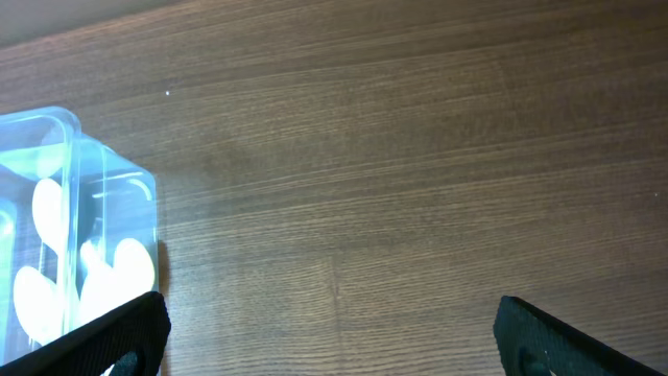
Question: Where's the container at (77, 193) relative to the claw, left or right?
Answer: Left

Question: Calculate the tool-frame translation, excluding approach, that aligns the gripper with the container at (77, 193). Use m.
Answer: Left: 0.222 m; down: 0.056 m

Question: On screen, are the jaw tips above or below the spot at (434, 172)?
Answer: Below

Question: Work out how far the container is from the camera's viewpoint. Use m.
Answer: Around 0.293 m

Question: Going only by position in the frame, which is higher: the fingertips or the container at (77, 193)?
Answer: The container at (77, 193)

